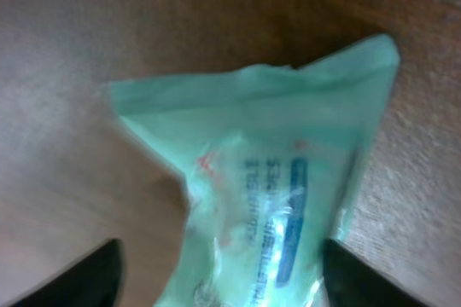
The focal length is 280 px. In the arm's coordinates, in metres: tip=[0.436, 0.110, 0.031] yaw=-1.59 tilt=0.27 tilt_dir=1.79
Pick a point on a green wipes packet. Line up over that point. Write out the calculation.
Green wipes packet: pixel (260, 129)
Where the gripper would land: (239, 190)
Error right in the picture ≈ 0.009 m
Error up in the picture ≈ 0.037 m
Picture right, in the arm's axes = (cos(yaw), sin(yaw)) = (cos(-1.59), sin(-1.59)) = (-0.019, -1.000)
Picture up, in the arm's axes = (-sin(yaw), cos(yaw)) = (1.000, -0.019)
Move = error right × picture right + error up × picture up = 0.009 × (-0.019, -1.000) + 0.037 × (1.000, -0.019) = (0.037, -0.010) m
New position = tip + move = (0.436, 0.110) + (0.037, -0.010) = (0.473, 0.100) m
Length of the move = √(0.037² + (-0.010)²) = 0.038 m
Lined up before the move (within 0.02 m)? 0.038 ≥ 0.02, so no
